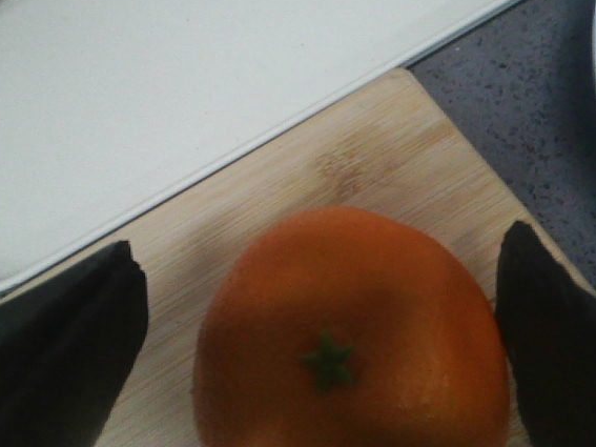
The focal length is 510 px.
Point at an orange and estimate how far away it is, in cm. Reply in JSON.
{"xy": [350, 336], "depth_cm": 9.5}
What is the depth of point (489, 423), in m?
0.093
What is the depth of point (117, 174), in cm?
20.0
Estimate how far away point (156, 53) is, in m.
0.222
